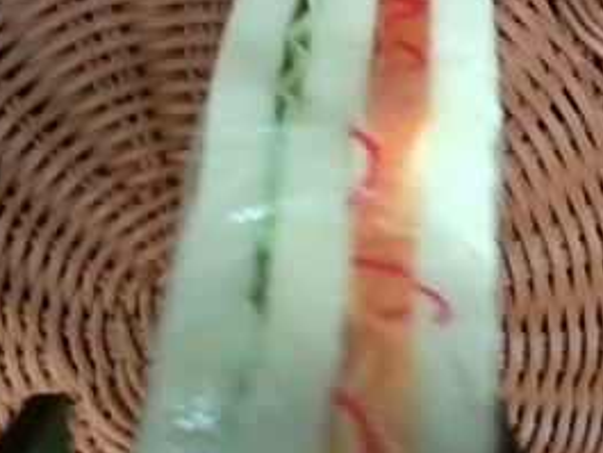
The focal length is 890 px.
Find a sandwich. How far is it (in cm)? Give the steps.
Location: (331, 338)
Endpoints: (169, 276), (499, 340)
Span in pixels = √((499 − 169)² + (340 − 276)²) = 336 px
True span ≈ 5.3 cm
Depth = focal length × true span ÷ span in pixels = 890 × 5.3 ÷ 336 = 14.0 cm
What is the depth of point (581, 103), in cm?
20.8
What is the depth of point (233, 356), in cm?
13.3
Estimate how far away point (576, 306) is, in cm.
21.7
